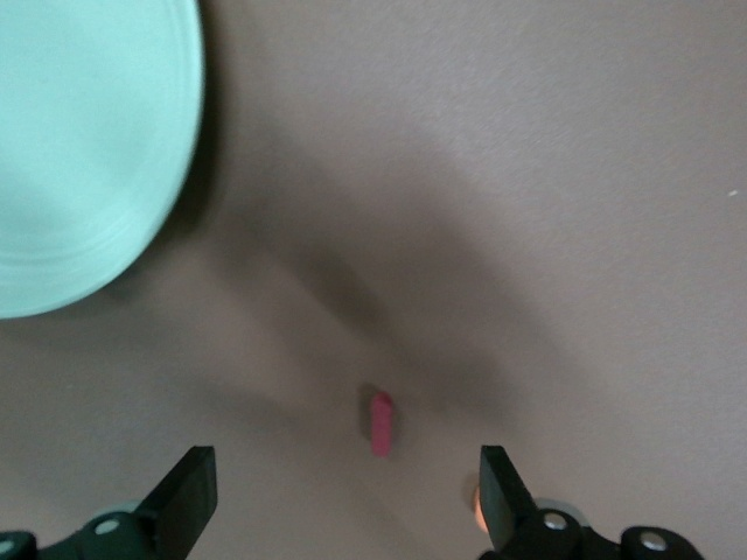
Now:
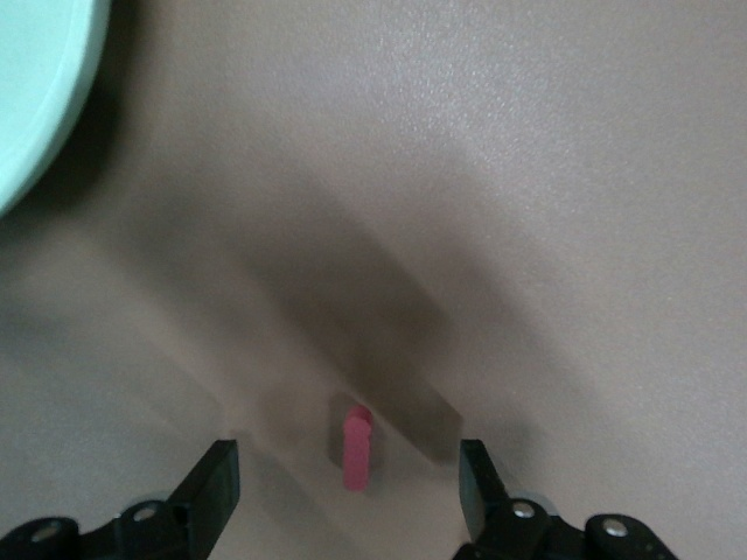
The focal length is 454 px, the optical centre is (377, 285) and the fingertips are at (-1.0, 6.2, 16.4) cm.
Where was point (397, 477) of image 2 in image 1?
[414, 445]
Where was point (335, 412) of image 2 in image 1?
[364, 396]
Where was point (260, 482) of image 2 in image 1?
[309, 452]
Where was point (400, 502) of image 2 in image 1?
[418, 463]
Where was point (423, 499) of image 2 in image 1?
[435, 461]
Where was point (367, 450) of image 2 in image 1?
[389, 426]
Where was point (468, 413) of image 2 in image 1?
[474, 393]
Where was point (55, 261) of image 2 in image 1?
[175, 277]
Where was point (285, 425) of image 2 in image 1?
[326, 405]
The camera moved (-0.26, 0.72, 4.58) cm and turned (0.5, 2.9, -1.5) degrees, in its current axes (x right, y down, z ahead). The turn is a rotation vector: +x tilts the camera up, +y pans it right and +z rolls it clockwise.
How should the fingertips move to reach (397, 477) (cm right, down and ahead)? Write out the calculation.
Match in image 1: (414, 445)
Lens distortion: small
Without the rotation = (414, 445) rotated by (-0.5, -2.9, 1.5) degrees = (387, 450)
Disparity in y = 450 - 477 = -27 px
Pixels from centre = 450 - 285 = 165 px
Depth = (focal length * move down - pixels from centre * move ahead) / disparity = (454 * 0.72 - 165 * 4.58) / (-27) = (326.88 - 755.7) / (-27) = -428.82 / (-27) = 15.9 cm
Right of the camera = (x - centre x) * depth / focal length = (397 - 377) * 15.9 / 454 = 0.7 cm
Down from the camera = (y - centre y) * depth / focal length = (477 - 285) * 15.9 / 454 = 6.7 cm
Offset = (right, down, depth) - fingertips = (0.7, 6.7, 15.9) - (-1.0, 6.2, 16.4) = (1.7, 0.5, -0.5) cm
Between the fingers? yes
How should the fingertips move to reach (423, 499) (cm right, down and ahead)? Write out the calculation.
Match in image 1: (435, 461)
Lens distortion: small
Without the rotation = (435, 461) rotated by (-0.5, -2.9, 1.5) degrees = (407, 466)
Disparity in y = 466 - 499 = -33 px
Pixels from centre = 466 - 285 = 181 px
Depth = (focal length * move down - pixels from centre * move ahead) / disparity = (454 * 0.72 - 181 * 4.58) / (-33) = (326.88 - 828.98) / (-33) = -502.1 / (-33) = 15.2 cm
Right of the camera = (x - centre x) * depth / focal length = (423 - 377) * 15.2 / 454 = 1.5 cm
Down from the camera = (y - centre y) * depth / focal length = (499 - 285) * 15.2 / 454 = 7.2 cm
Offset = (right, down, depth) - fingertips = (1.5, 7.2, 15.2) - (-1.0, 6.2, 16.4) = (2.5, 1.0, -1.2) cm
Between the fingers? maybe
